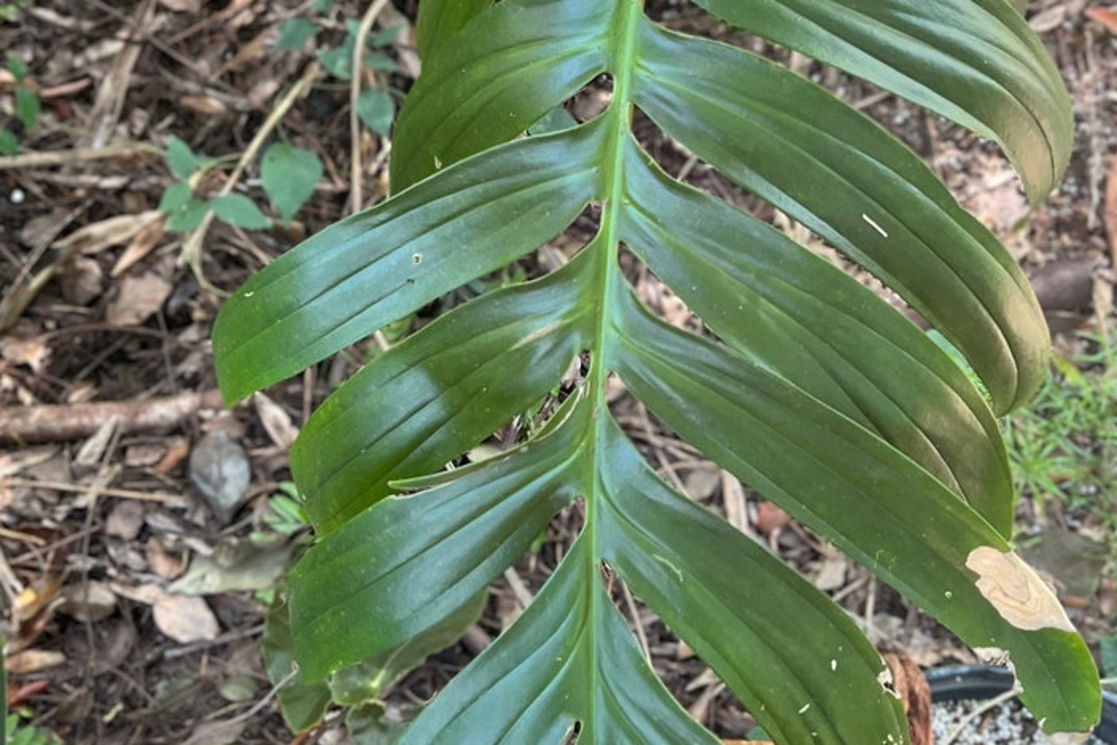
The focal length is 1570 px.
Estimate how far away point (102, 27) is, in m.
1.29
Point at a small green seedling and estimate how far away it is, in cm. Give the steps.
Position in the image: (233, 206)
Edges: (163, 196), (320, 177)
Span in pixels = sqrt((320 - 163)**2 + (196 - 177)**2) = 158 px
Physical span ~ 11.9 cm
Distance from the camera = focal length * physical span / span in pixels = 1570 * 11.9 / 158 = 118.2 cm
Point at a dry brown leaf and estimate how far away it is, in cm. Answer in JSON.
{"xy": [1116, 209], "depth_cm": 127.4}
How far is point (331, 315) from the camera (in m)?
0.74
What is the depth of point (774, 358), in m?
0.72
